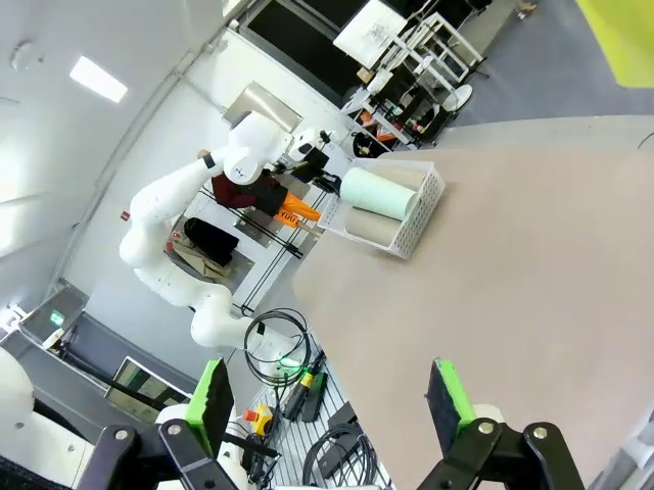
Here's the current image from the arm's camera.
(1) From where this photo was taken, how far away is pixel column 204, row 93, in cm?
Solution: 399.3
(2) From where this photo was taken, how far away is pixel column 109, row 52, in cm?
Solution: 221.5
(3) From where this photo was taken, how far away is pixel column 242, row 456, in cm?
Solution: 111.4
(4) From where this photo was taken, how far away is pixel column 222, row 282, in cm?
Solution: 441.0
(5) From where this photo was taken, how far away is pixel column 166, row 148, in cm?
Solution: 403.6
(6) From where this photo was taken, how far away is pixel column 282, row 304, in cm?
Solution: 385.0
